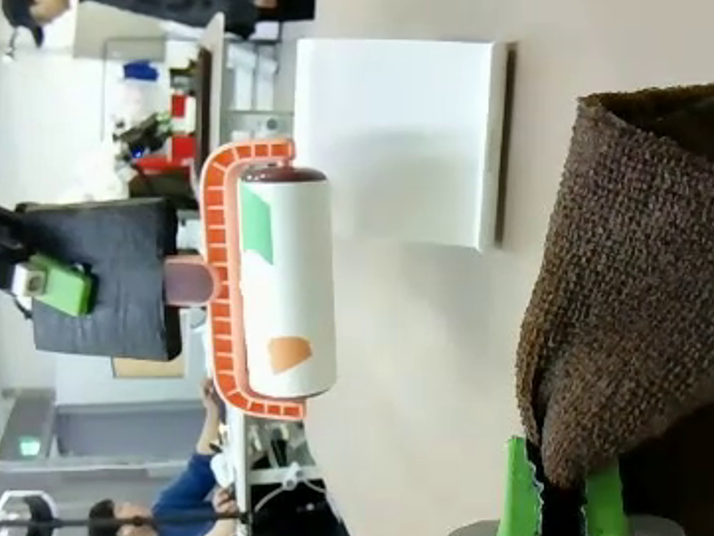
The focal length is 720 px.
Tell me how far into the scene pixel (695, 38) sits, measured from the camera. Pixel (695, 38) sits about 21.5 cm away.
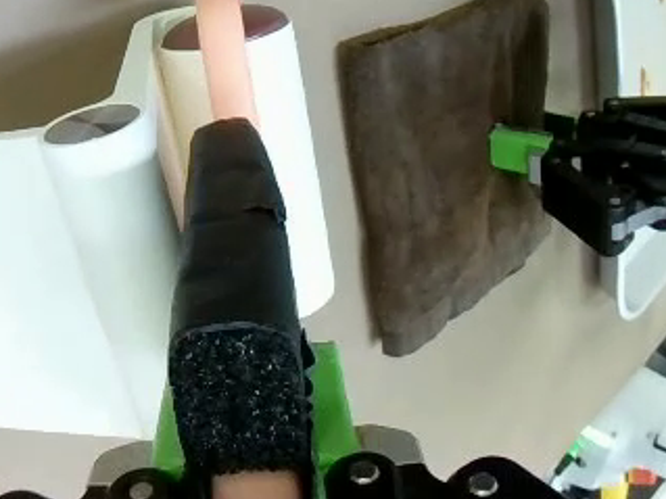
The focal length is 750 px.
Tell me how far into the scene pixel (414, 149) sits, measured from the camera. Pixel (414, 149) sits about 36.1 cm away.
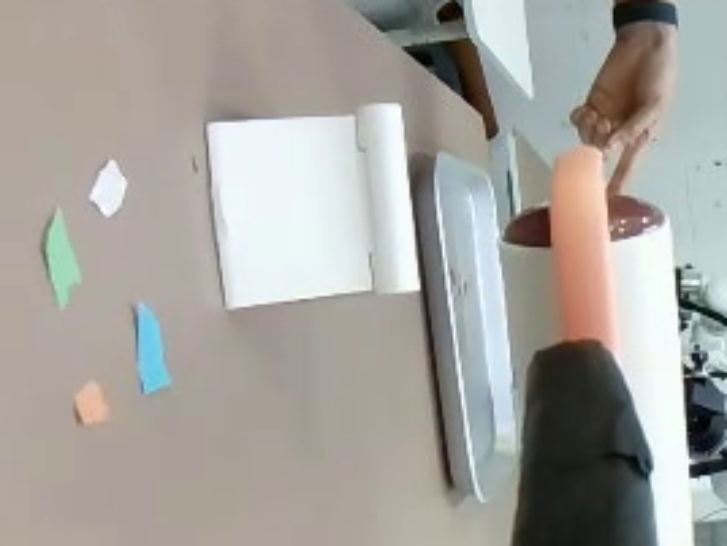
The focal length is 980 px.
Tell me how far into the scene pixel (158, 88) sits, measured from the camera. Pixel (158, 88) sits about 48.7 cm away.
